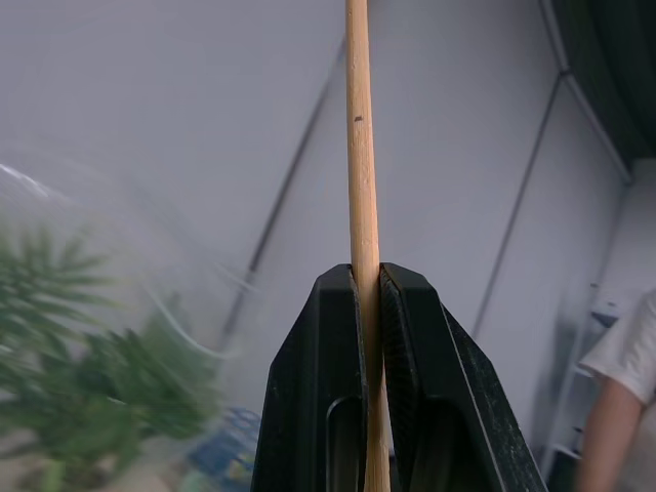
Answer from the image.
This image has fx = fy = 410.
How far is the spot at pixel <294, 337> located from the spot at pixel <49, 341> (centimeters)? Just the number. 26.3
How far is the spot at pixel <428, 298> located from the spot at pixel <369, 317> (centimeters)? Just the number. 1.7
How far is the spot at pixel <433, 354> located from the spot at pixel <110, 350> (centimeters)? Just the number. 29.4
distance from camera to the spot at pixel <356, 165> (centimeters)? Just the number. 10.1
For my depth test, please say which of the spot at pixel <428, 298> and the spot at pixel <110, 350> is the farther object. spot at pixel <110, 350>
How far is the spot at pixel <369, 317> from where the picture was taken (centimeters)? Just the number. 8.8
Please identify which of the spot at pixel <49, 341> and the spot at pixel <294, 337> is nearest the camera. spot at pixel <294, 337>
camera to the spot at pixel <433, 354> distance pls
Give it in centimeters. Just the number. 6.4
